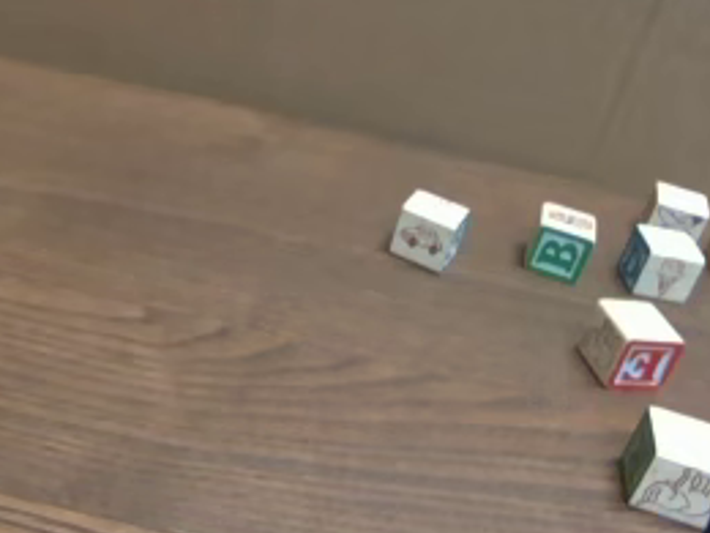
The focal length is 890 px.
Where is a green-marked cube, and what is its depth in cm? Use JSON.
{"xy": [558, 255], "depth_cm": 47.9}
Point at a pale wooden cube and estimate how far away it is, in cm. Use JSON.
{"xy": [678, 460], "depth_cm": 32.5}
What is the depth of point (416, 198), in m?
0.480
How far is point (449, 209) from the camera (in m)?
0.472
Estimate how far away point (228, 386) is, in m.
0.367
